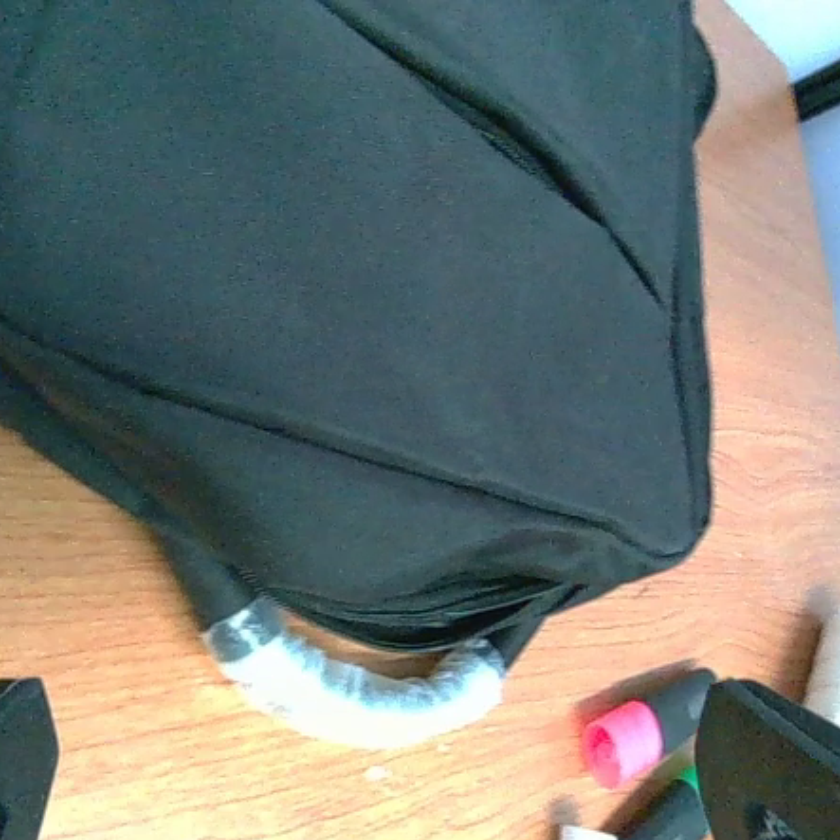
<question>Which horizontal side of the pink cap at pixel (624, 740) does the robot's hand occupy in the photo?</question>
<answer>Left.</answer>
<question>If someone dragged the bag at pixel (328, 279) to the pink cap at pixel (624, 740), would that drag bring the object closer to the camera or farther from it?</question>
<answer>Farther.</answer>
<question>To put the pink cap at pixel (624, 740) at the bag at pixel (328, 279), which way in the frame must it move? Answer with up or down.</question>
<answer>Up.</answer>
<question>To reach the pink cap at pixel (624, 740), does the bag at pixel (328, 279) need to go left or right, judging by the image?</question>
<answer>Right.</answer>
